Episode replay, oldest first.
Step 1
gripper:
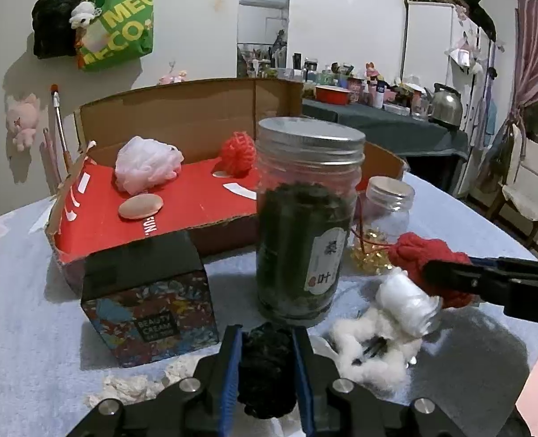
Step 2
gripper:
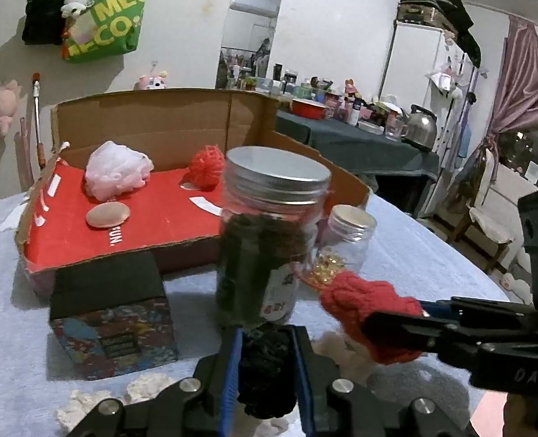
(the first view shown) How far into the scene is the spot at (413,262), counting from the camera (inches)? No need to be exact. 7
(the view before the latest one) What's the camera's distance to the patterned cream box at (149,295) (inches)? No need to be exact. 5
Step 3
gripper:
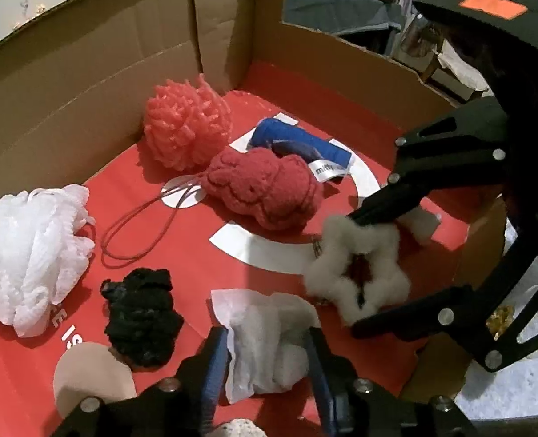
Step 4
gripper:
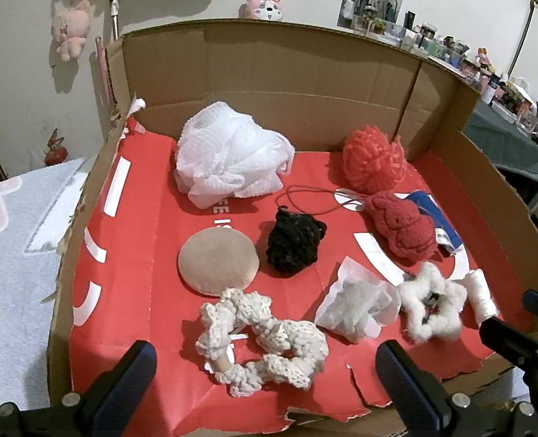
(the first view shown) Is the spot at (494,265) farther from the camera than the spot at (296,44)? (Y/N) N
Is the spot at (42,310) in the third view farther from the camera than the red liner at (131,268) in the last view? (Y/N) N
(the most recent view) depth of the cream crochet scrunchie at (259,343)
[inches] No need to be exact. 6
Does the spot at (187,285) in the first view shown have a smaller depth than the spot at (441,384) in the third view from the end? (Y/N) Y
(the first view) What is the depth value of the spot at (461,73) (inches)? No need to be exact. 55
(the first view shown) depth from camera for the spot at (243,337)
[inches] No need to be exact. 4
